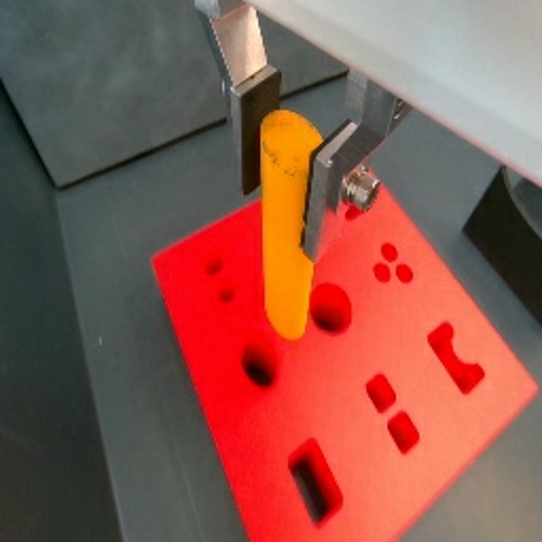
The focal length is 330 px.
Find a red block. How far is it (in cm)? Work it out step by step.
Location: (339, 371)
Endpoints: (203, 414), (480, 315)
Size in the image = sqrt((480 - 203)^2 + (414 - 315)^2) = 294 px
Real size ≈ 23.4 cm
Depth = focal length * real size / size in the image = 330 * 23.4 / 294 = 26.3 cm
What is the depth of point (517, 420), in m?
0.292
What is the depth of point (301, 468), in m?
0.264
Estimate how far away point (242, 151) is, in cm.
14.1
